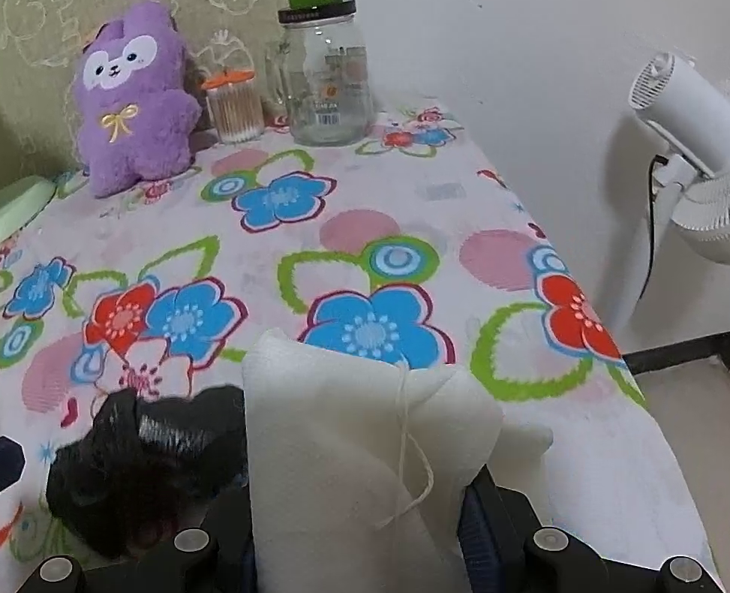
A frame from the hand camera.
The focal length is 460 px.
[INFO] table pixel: (607,460)
